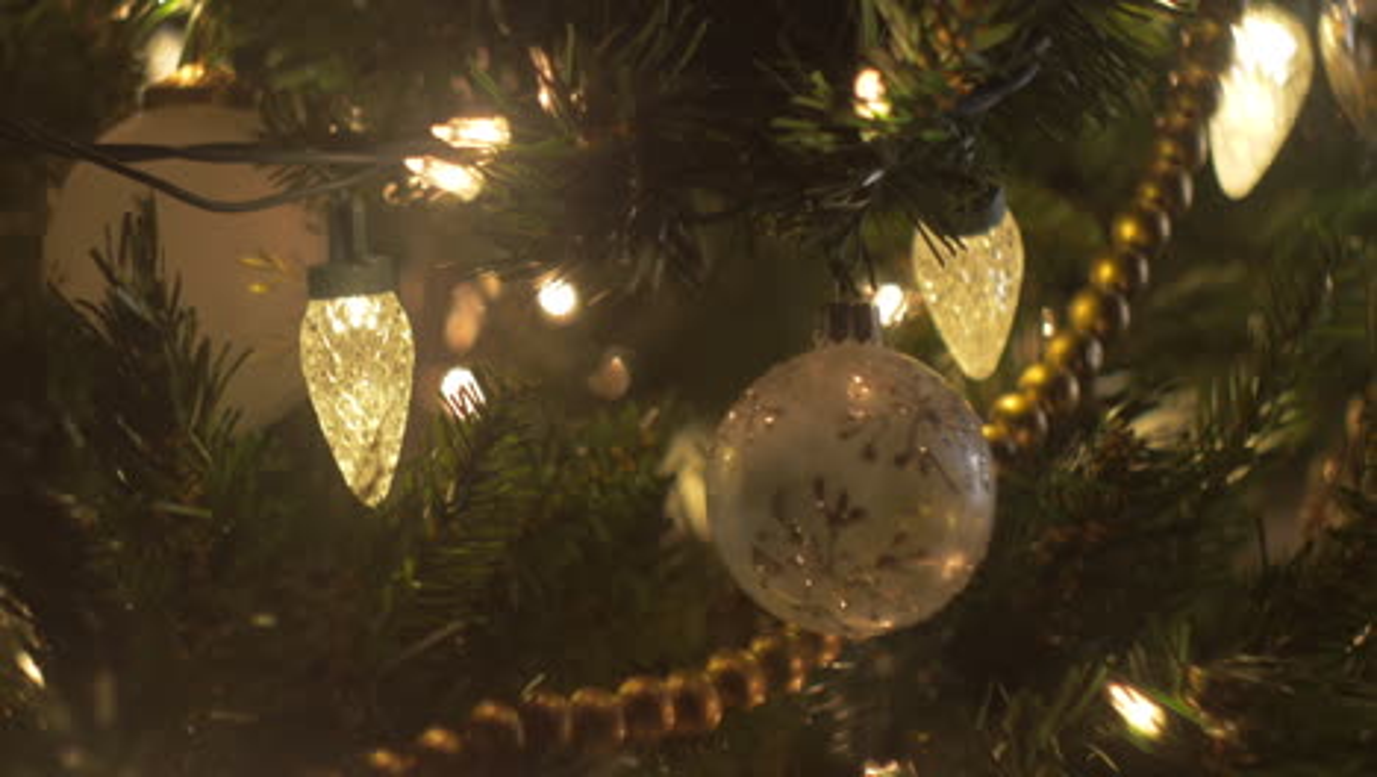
Q1. Measure the width of the string light at <357, 357> from the image.
Options: 9.4cm | 4.9cm | 2.5cm
A1. 2.5cm

Q2. How wide does the glass ball ornament at <851, 490> measure?
Options: 14.4cm | 9.2cm | 3.8cm | 5.9cm
A2. 5.9cm

Q3. how long the string light at <357, 357> is?
Options: 11.9cm | 6.7cm | 21.2cm
A3. 6.7cm

Q4. depth from camera for the glass ball ornament at <851, 490>
Options: 36.2cm | 76.3cm
A4. 36.2cm

